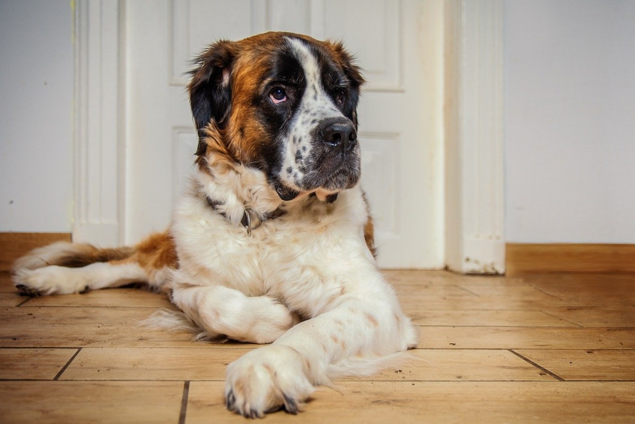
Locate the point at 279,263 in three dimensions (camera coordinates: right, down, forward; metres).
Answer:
(-0.11, 0.15, 1.53)

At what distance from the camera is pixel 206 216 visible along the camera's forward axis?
64.2 inches

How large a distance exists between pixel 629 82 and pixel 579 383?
2436mm

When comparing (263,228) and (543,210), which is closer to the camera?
(263,228)

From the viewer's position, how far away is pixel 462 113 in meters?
2.93

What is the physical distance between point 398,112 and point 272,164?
1.70 metres

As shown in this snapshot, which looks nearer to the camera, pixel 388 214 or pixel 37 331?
pixel 37 331

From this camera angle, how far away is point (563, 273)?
299cm

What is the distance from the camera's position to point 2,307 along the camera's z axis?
6.15 ft

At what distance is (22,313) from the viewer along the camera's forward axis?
1.79 meters

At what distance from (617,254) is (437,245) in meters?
1.01

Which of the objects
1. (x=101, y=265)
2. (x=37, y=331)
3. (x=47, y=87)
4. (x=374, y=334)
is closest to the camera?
(x=374, y=334)

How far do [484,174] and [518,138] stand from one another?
0.96ft

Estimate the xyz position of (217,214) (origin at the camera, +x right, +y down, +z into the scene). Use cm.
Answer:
(-31, 1, 162)

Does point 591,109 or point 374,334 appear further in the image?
point 591,109

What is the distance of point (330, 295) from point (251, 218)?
35 cm

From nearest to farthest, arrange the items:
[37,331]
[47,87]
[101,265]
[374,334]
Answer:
[374,334], [37,331], [101,265], [47,87]

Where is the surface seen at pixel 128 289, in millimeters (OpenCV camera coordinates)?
(-857, 352, 2375)

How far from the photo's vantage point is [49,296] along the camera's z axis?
6.99 feet

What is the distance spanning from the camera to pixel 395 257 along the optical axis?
10.2ft

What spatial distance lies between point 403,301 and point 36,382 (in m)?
1.42

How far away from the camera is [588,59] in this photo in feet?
9.71

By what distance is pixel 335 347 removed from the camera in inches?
45.5
